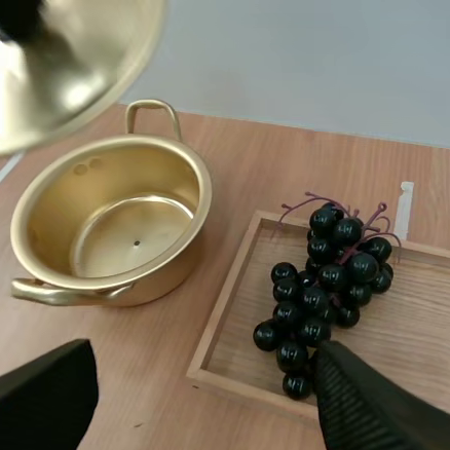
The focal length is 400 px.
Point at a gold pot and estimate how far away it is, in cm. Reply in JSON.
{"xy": [108, 221], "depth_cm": 39.2}
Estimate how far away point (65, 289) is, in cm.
26.1
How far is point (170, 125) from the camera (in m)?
0.481
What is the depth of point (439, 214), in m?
0.370
